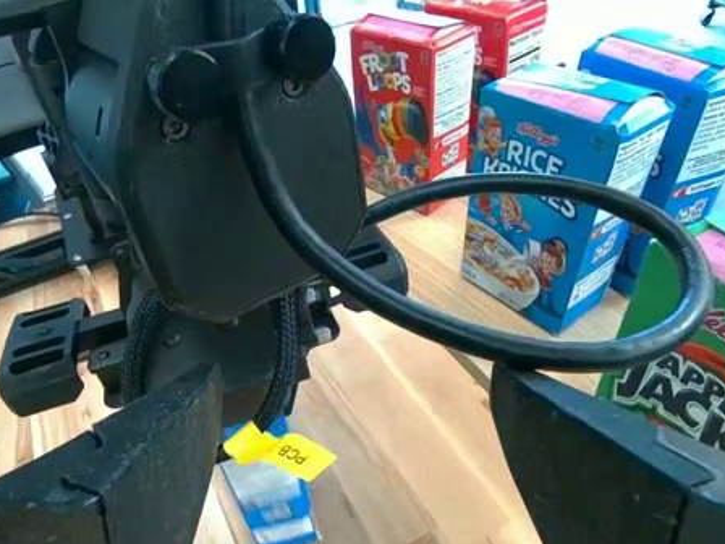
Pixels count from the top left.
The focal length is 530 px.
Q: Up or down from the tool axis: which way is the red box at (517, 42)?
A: up
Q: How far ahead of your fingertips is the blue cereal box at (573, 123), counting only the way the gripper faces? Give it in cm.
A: 14.0 cm
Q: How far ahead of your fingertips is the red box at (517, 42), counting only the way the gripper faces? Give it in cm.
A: 28.3 cm
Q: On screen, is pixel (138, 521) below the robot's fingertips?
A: yes
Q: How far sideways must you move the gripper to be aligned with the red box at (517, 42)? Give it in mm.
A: 122 mm right
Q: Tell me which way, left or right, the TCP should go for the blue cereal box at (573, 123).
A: right
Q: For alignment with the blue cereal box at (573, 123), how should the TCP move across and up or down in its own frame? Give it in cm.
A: 10.1 cm right, 4.4 cm up
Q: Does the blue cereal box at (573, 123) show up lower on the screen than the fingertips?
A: no
